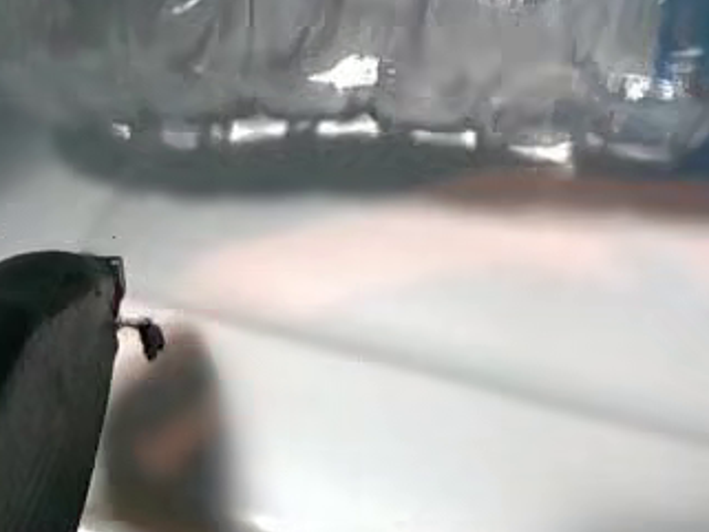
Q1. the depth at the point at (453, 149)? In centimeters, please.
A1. The camera is separated from the point at (453, 149) by 14.2 centimeters.

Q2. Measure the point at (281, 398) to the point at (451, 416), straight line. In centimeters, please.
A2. Measured point to point, the point at (281, 398) and the point at (451, 416) are 2.2 centimeters apart.

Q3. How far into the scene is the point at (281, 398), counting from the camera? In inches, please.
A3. In this image, the depth of the point at (281, 398) is roughly 4.6 inches.

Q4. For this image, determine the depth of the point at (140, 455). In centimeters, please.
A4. The distance from the camera to the point at (140, 455) is 11.2 centimeters.

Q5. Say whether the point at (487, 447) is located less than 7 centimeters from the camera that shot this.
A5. nope

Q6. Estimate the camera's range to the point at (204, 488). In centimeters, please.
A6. The z-distance from the camera to the point at (204, 488) is 10.9 centimeters.

